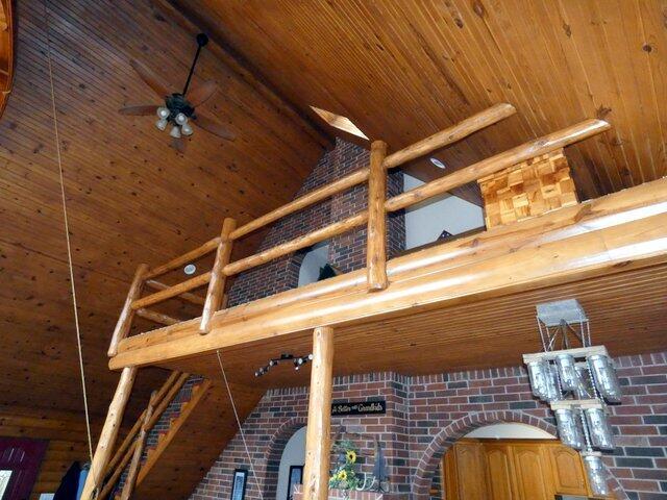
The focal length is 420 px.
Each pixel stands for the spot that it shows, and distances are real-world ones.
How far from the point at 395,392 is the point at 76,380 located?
5.60 meters

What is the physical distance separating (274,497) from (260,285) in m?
3.48

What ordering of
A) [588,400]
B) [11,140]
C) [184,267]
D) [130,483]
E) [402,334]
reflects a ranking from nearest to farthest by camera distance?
[588,400]
[402,334]
[11,140]
[130,483]
[184,267]

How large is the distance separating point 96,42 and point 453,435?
6496mm

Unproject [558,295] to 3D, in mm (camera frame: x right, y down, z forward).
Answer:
(1464, 296, 2734)

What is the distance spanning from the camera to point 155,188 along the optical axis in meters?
6.58

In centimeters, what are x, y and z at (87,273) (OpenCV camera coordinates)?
(-381, 36, 648)

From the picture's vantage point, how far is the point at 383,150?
3.65m

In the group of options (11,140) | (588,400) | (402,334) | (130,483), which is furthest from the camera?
(130,483)

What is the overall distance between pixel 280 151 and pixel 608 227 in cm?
613

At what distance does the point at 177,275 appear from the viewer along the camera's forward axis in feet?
24.5

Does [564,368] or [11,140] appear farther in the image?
[11,140]

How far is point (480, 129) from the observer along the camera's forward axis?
358cm

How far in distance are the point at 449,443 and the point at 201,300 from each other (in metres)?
4.09

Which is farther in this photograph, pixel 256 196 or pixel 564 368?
pixel 256 196

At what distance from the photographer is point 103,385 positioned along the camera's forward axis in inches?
297

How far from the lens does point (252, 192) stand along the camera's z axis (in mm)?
7719

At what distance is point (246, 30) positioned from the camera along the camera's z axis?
5.33 meters

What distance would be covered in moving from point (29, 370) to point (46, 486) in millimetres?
2117

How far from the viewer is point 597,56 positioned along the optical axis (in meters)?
2.47

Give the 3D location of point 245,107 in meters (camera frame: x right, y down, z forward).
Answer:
(-1.43, -2.31, 6.80)

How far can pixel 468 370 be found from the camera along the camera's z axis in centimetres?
477

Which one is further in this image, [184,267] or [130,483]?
[184,267]
